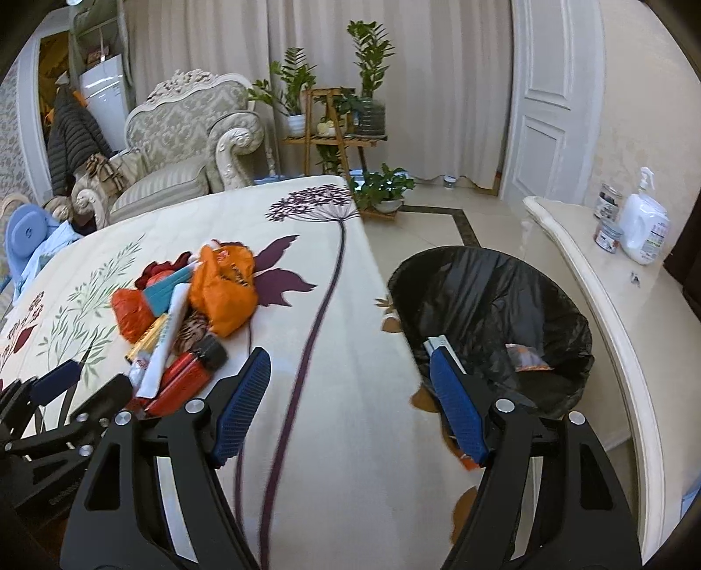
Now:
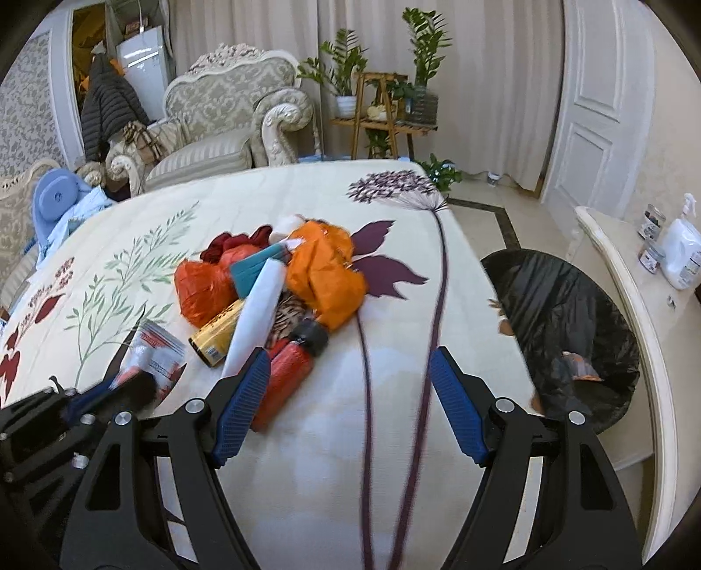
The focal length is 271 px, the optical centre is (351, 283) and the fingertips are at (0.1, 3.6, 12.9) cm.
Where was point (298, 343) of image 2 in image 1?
[195, 351]
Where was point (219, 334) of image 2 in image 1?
[146, 348]
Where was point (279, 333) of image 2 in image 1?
[185, 342]
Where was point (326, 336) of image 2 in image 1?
[218, 343]
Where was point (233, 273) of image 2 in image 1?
[147, 295]
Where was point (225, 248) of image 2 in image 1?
[152, 275]
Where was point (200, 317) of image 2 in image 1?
[133, 334]
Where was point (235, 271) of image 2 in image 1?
[148, 293]
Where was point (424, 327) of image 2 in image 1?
[303, 331]
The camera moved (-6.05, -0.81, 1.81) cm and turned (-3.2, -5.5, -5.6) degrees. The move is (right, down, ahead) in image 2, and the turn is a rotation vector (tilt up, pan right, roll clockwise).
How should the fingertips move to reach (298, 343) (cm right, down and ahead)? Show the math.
Same point in image 1: (195, 351)
Lens distortion: too large to triangulate
Depth by eye ≈ 13.5 cm
Right of the camera = (x - centre x) * depth / focal length = (298 - 351) * 13.5 / 271 = -2.6 cm
Down from the camera = (y - centre y) * depth / focal length = (343 - 283) * 13.5 / 271 = 3.0 cm
From the fingertips = (right, down, depth) - fingertips = (-2.6, 3.0, 13.5) - (0.1, 3.6, 12.9) = (-2.7, -0.6, 0.6) cm
Between the fingers? maybe
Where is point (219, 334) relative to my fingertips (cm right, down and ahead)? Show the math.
Same point in image 1: (146, 348)
Lens distortion: too large to triangulate
Depth by eye ≈ 14.1 cm
Right of the camera ≈ -7.6 cm
Down from the camera ≈ 3.0 cm
From the fingertips = (right, down, depth) - fingertips = (-7.6, 3.0, 14.1) - (0.1, 3.6, 12.9) = (-7.7, -0.6, 1.2) cm
Between the fingers? no
